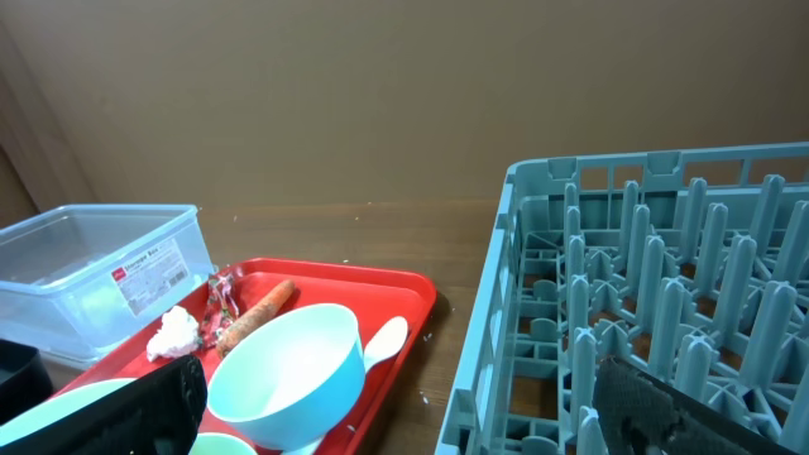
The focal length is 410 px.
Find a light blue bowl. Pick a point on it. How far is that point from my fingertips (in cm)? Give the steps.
Where the fingertips would meet: pixel (399, 376), depth: about 9.5 cm
Light blue bowl: pixel (285, 387), depth: about 34.1 cm
Ahead = object depth - fingertip depth = 34.1 - 9.5 = 24.6 cm
Right of the fingertips: about -9.6 cm
Down from the fingertips: about 10.0 cm
Straight-line distance = sqrt(ahead^2 + right^2 + down^2) = sqrt(24.6^2 + (-9.6)^2 + 10.0^2) = 28.2 cm
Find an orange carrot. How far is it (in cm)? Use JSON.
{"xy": [266, 309], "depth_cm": 41.6}
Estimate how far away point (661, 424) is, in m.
0.07
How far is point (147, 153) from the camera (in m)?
0.81
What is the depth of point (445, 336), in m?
0.37
